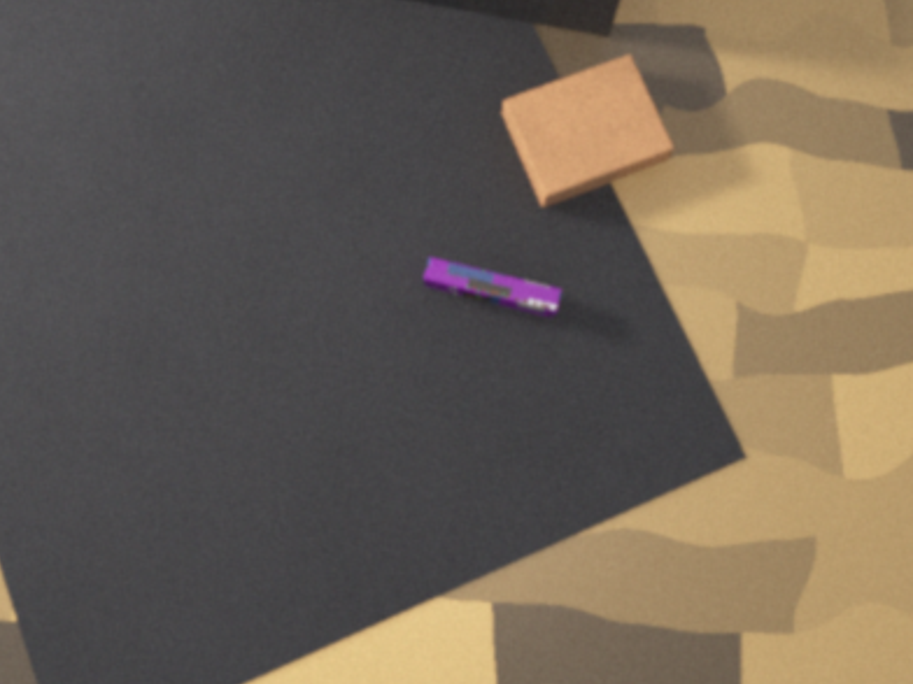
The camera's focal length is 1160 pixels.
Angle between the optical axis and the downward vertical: 10°
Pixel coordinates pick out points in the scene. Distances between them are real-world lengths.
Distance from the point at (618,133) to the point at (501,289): 94 mm
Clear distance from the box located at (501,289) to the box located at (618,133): 41 mm
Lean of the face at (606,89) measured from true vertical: 90°
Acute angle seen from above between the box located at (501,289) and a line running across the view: 14°
